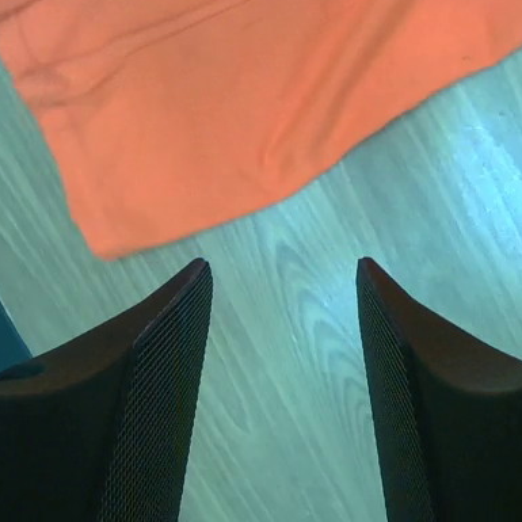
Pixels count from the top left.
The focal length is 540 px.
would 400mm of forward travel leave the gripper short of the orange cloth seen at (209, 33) nope
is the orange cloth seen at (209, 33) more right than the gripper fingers nope
